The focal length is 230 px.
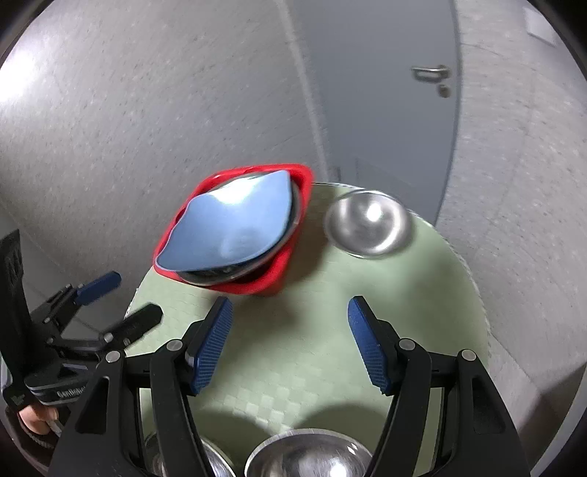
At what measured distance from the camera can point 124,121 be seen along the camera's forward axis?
793mm

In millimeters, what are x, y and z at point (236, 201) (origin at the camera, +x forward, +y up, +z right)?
(321, 57, -78)

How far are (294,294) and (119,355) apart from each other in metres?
0.257

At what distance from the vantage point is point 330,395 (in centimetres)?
21.5

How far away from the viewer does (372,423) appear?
177mm

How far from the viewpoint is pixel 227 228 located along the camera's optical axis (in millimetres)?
306

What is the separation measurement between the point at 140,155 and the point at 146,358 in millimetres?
1240

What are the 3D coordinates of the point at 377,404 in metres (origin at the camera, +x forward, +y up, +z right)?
(0.192, -0.179, 0.095)

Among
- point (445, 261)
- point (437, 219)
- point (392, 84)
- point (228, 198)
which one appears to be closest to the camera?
point (445, 261)

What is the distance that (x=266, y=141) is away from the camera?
1.343 metres

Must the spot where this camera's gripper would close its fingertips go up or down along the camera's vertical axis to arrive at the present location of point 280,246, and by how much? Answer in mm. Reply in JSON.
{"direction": "up", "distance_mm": 31}

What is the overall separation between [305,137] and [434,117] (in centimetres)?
96.6

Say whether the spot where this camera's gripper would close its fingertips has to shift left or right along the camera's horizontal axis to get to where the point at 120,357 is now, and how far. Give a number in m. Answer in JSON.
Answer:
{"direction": "left", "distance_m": 0.067}

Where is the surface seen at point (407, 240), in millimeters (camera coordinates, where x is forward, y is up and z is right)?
(301, 1, 168)

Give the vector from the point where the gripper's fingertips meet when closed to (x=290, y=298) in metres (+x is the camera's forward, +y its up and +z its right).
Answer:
(0.177, -0.041, -0.002)

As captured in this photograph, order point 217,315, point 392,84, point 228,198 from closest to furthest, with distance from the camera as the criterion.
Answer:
point 217,315, point 228,198, point 392,84

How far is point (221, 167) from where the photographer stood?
4.199ft

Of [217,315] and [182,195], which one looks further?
[182,195]

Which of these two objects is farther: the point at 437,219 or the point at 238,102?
the point at 238,102

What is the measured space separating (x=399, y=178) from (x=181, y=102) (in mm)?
1195

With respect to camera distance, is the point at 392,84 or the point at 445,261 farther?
the point at 392,84

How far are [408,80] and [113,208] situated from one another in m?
1.557

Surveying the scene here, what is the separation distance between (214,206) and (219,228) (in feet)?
0.138

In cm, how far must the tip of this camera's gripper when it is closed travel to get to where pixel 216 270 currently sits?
12.2

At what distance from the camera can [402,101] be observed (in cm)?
75.7

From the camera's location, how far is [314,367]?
9.49 inches

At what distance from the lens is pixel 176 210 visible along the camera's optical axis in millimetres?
1254
